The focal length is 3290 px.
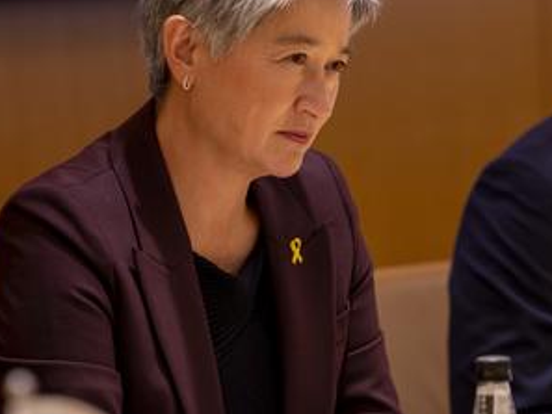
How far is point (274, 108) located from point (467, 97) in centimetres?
363

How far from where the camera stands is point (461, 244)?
251 inches

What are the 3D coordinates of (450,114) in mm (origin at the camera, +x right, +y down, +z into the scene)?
(448, -238, 8459)

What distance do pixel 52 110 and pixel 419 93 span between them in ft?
4.42

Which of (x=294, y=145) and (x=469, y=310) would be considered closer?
(x=294, y=145)

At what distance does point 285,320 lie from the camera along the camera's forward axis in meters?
5.01

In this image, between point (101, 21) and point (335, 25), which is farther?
point (101, 21)

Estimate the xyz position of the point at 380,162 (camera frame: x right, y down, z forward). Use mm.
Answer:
(261, -112, 8263)

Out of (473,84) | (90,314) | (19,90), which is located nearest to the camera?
(90,314)

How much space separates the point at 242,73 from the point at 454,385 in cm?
143

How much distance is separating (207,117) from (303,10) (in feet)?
0.78

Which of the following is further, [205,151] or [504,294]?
[504,294]

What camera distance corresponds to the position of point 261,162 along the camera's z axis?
496 centimetres

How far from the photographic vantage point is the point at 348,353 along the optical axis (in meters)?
5.24

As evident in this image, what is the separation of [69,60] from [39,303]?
2.70 m

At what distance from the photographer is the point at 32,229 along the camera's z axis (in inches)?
189

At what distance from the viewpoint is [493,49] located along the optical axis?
28.2ft

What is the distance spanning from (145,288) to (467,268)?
1644 mm

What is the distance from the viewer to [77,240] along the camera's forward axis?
187 inches

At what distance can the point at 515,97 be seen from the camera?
865cm

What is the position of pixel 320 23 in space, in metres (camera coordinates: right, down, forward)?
(0.07, -0.27, 4.88)

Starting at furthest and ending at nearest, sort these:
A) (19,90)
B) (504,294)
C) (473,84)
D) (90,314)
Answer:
(473,84)
(19,90)
(504,294)
(90,314)

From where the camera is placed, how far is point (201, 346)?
4804mm
